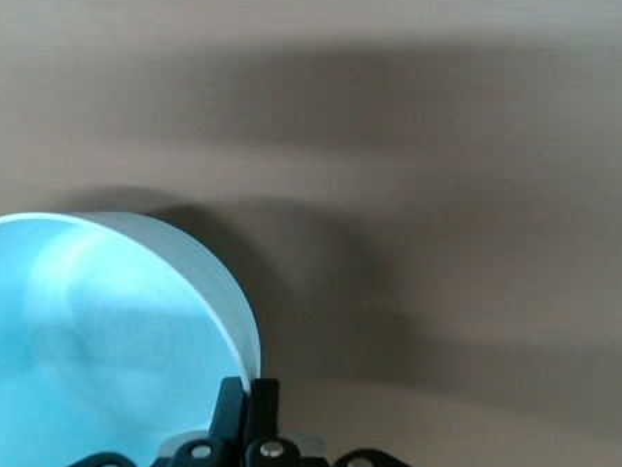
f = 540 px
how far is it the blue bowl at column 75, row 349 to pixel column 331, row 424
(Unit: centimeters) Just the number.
10.1
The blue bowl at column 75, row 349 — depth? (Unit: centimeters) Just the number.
20.2
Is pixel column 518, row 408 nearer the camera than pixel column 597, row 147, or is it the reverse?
pixel column 597, row 147
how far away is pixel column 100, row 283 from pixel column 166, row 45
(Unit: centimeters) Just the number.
8.9
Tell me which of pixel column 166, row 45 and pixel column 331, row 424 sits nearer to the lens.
pixel column 166, row 45
